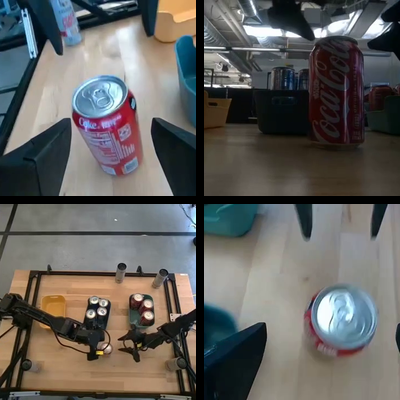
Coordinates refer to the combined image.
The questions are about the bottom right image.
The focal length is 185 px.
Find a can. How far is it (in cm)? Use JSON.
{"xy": [342, 318], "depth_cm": 14.9}
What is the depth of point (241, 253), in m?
0.302
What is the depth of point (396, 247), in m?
0.325
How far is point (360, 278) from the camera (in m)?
0.300
